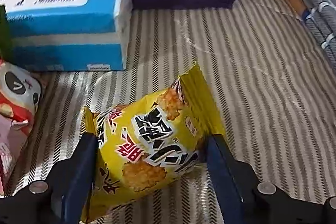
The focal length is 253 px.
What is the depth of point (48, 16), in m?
0.155
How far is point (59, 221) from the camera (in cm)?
6.2
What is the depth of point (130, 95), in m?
0.180
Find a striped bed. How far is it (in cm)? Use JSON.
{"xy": [250, 62], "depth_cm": 20.1}
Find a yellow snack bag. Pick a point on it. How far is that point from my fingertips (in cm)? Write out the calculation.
Where the fingertips would meet: pixel (155, 144), depth ≈ 12.9 cm
Yellow snack bag: pixel (152, 144), depth ≈ 9.7 cm
Ahead = object depth − fingertip depth = 9.7 − 12.9 = -3.2 cm
Right of the fingertips ≈ -0.1 cm
Down from the fingertips ≈ -0.9 cm
Total distance = √(ahead² + right² + down²) = √((-3.2)² + (-0.1)² + (-0.9)²) = 3.3 cm
